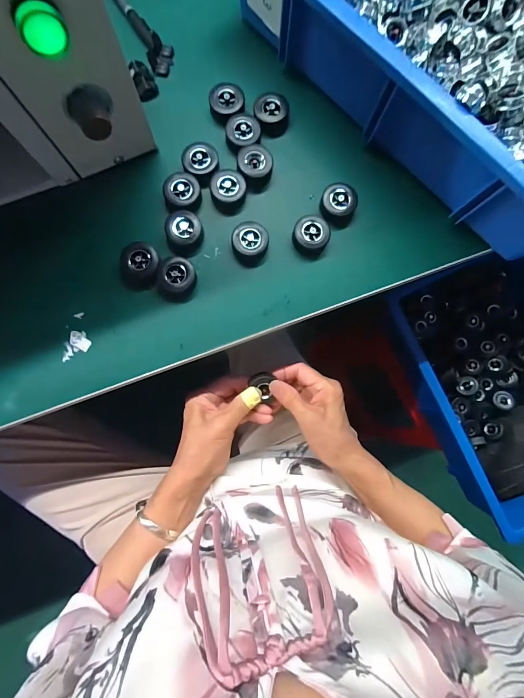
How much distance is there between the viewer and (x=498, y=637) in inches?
8.08

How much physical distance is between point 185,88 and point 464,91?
285 millimetres

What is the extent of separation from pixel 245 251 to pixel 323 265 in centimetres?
12.1

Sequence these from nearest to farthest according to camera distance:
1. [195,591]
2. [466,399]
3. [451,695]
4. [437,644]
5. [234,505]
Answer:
1. [451,695]
2. [437,644]
3. [195,591]
4. [234,505]
5. [466,399]

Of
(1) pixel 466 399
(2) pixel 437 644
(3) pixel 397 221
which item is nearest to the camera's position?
(2) pixel 437 644

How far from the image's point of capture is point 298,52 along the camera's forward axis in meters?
0.334

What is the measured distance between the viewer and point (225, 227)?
0.356 metres

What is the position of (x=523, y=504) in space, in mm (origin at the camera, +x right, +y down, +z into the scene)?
(426, 253, 533)

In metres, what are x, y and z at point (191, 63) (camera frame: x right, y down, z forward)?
(-0.080, -0.323, 0.370)

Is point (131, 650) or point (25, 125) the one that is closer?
point (131, 650)

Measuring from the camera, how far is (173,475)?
1.187ft

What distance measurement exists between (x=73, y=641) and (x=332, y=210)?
46.2 cm

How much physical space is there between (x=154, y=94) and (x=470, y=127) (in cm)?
31.7

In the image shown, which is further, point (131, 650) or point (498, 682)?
point (131, 650)

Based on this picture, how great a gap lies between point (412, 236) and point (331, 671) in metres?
0.396

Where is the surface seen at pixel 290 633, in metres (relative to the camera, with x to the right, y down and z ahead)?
(0.018, 0.182, 0.209)

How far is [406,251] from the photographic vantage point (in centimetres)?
39.4

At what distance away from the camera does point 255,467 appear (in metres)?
0.407

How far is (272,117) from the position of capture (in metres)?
0.350

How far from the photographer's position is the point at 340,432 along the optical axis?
37.2 centimetres

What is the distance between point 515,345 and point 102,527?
735 millimetres

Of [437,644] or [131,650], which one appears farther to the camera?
[131,650]

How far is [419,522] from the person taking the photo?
1.222 feet
